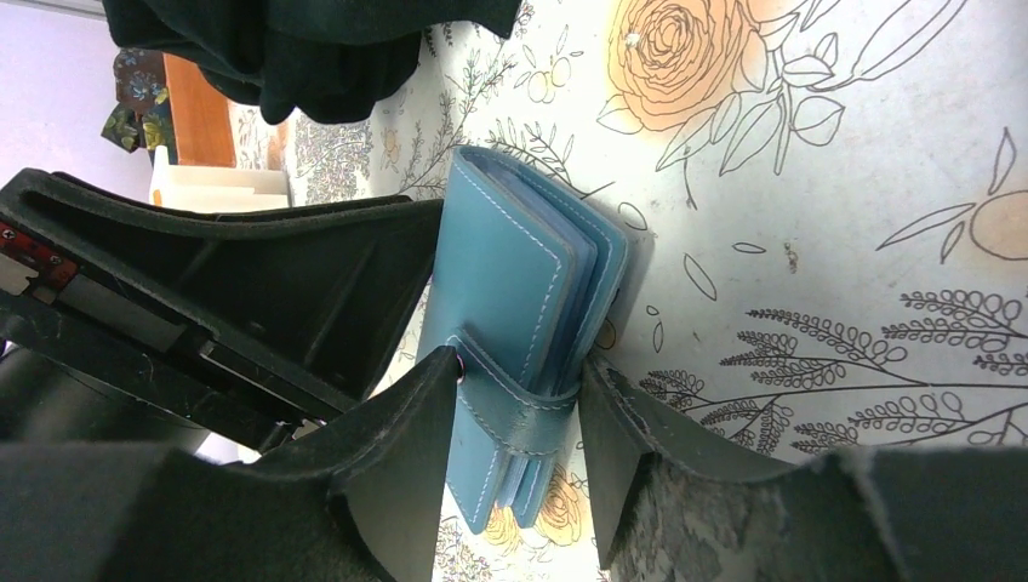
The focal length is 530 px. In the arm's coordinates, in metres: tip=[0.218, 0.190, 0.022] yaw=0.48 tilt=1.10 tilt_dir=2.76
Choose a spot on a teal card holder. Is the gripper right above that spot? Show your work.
Teal card holder: pixel (521, 292)
Going straight down, the gripper lands at: (516, 361)
Offset right in the image: about 0.011 m
Offset up in the image: about 0.020 m
Image right, in the arm's axes = (cos(yaw), sin(yaw)) = (cos(0.48), sin(0.48)) = (0.887, 0.462)
Image up, in the arm's axes = (-sin(yaw), cos(yaw)) = (-0.462, 0.887)
Move = offset right * image right + offset up * image up = 0.011 * (0.887, 0.462) + 0.020 * (-0.462, 0.887) = (0.001, 0.023) m
Goal = tip + move = (0.218, 0.190) + (0.001, 0.023) = (0.219, 0.213) m
Length of the move = sqrt(0.001^2 + 0.023^2) = 0.023 m
Lined up (within 0.02 m)? 0.023 >= 0.02, so no
